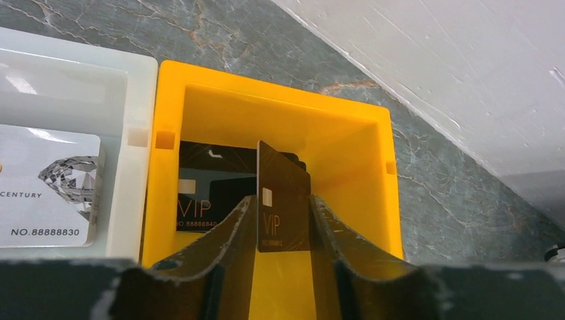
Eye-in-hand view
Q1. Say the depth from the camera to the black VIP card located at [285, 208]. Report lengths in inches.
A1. 7 inches

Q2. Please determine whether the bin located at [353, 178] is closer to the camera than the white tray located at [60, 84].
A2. no

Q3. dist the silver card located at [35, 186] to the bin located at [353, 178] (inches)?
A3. 6 inches

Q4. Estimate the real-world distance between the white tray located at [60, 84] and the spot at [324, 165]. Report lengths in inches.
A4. 6 inches

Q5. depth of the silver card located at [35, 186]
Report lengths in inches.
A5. 6 inches

